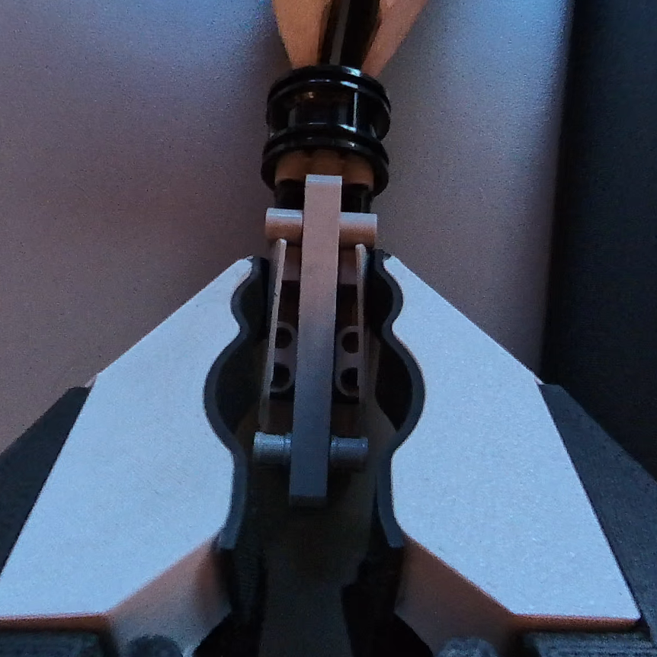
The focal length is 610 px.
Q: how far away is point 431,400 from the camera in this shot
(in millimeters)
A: The depth is 92 mm.
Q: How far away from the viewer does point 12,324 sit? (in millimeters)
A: Roughly 153 mm from the viewpoint.
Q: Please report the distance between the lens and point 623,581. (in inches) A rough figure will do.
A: 3 in, roughly.
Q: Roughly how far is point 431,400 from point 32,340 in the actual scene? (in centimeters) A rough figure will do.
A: Estimated: 11 cm.
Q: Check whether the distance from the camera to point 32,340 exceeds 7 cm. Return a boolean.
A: True
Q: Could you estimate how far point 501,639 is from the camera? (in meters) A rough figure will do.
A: It's 0.06 m away.
